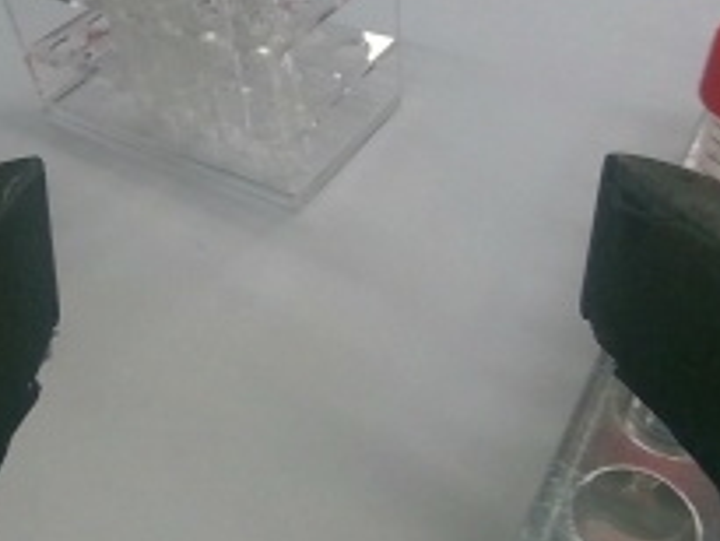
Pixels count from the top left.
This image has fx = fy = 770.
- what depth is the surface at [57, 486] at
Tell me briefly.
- Looks like 219 mm.
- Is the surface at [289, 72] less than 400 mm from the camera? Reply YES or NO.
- YES
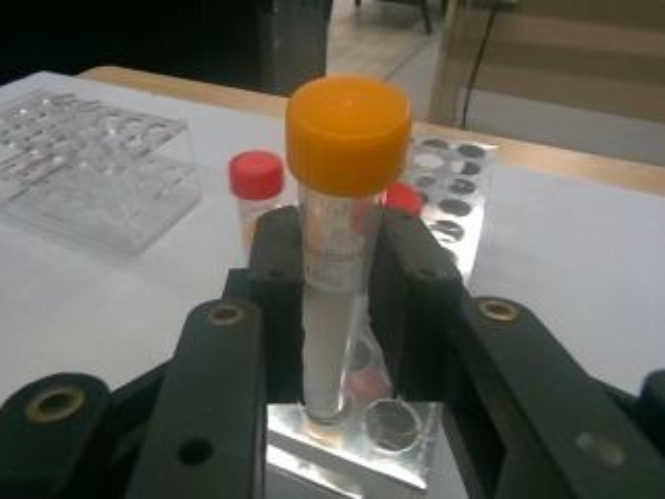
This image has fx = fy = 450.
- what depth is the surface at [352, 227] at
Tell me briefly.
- Looks like 79 mm.
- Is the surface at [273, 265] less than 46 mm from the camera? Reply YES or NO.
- NO
